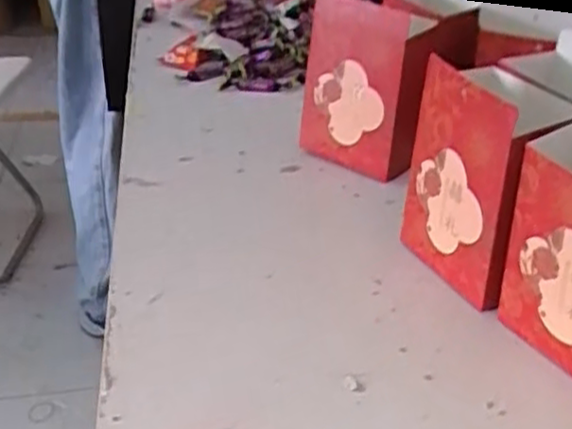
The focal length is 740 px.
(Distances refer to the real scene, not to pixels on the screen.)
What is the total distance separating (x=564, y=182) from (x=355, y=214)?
22.0 cm

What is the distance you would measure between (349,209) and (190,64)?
33.8 centimetres

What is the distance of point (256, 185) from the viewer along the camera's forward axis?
0.635m

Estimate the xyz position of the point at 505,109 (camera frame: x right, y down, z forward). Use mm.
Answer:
(125, -60, 416)

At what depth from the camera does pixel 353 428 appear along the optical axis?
1.308ft

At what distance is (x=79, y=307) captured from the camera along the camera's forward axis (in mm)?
1516

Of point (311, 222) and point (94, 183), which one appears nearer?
point (311, 222)

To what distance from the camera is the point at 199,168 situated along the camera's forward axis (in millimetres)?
654

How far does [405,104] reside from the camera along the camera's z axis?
0.605 m

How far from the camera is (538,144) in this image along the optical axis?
1.390 ft

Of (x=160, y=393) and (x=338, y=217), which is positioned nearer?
(x=160, y=393)

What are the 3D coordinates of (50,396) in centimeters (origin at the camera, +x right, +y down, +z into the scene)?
(-45.0, 34.8, 141.7)

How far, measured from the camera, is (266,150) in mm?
670

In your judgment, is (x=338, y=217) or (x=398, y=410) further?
(x=338, y=217)

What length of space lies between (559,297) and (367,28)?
0.263m

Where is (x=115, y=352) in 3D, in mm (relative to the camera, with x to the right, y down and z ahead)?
(-104, 84, 450)

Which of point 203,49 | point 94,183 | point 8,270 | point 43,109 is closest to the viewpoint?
point 203,49

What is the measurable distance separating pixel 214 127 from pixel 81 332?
92.1 centimetres

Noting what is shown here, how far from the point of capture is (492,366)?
1.462 feet

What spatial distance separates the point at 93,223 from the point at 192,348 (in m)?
0.927

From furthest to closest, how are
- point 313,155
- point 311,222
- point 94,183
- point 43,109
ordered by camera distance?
point 43,109, point 94,183, point 313,155, point 311,222

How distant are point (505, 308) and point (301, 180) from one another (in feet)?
0.781

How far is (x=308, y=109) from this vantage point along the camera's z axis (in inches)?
25.72
